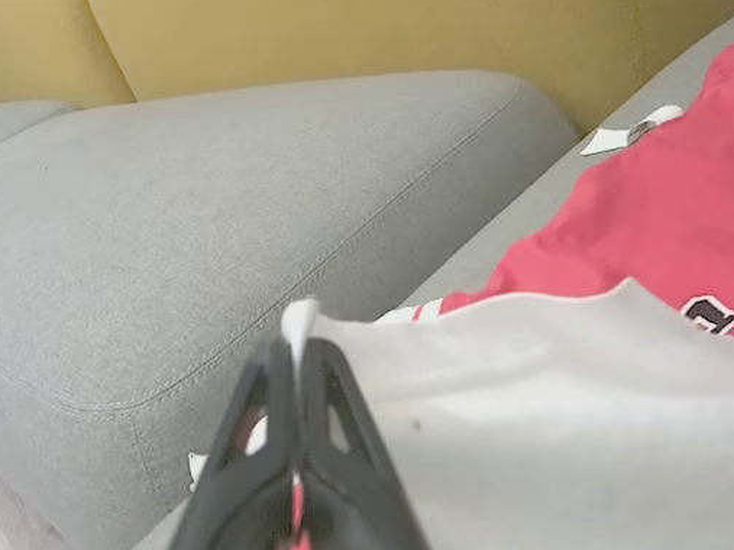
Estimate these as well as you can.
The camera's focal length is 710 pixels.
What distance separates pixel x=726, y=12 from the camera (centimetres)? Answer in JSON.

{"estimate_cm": 73.8}

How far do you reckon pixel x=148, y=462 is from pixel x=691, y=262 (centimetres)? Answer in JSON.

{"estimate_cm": 32.0}

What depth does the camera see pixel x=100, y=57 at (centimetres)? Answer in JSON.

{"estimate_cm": 145.4}

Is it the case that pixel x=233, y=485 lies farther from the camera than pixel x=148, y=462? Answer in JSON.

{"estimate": false}

